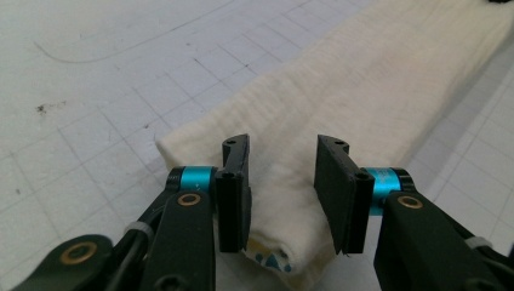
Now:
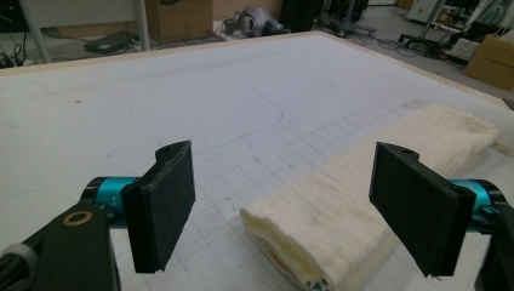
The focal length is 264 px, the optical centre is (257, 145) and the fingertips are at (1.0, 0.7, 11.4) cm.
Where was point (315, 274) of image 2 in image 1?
[265, 246]
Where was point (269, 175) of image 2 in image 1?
[214, 82]
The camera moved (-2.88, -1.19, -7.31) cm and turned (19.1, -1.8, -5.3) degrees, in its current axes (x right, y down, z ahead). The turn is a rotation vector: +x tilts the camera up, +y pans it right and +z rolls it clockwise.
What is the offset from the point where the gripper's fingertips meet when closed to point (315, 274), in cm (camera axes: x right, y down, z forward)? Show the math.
In image 1: (265, 246)
Lens distortion: small
Without the rotation = (265, 246) rotated by (-19.1, 1.8, 5.3) degrees = (260, 368)
Shift in y = 368 - 274 = 94 px
Pixels from centre = 368 - 145 = 223 px
Depth = (focal length × move down - pixels from centre × move ahead) / shift = (264 × (-1.19) - 223 × (-7.31)) / 94 = (-314.16 - (-1630.13)) / 94 = 1315.97 / 94 = 14.0 cm
Right of the camera = (x - centre x) × depth / focal length = (315 - 257) × 14.0 / 264 = 3.1 cm
Down from the camera = (y - centre y) × depth / focal length = (274 - 145) × 14.0 / 264 = 6.8 cm
From the fingertips = (right, down, depth) - fingertips = (3.1, 6.8, 14.0) - (1.0, 0.7, 11.4) = (2.1, 6.1, 2.6) cm
Between the fingers? no
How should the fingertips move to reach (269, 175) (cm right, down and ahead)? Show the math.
In image 1: (214, 82)
Lens distortion: small
Without the rotation = (214, 82) rotated by (-19.1, 1.8, 5.3) degrees = (225, 168)
Shift in x = 225 - 269 = -44 px
Pixels from centre = 225 - 257 = -32 px
Depth = (focal length × move right - pixels from centre × move ahead) / shift = (264 × (-2.88) - (-32) × (-7.31)) / (-44) = (-760.32 - 233.92) / (-44) = -994.24 / (-44) = 22.6 cm
Right of the camera = (x - centre x) × depth / focal length = (269 - 257) × 22.6 / 264 = 1.0 cm
Down from the camera = (y - centre y) × depth / focal length = (175 - 145) × 22.6 / 264 = 2.6 cm
From the fingertips = (right, down, depth) - fingertips = (1.0, 2.6, 22.6) - (1.0, 0.7, 11.4) = (0.0, 1.9, 11.2) cm
Between the fingers? no
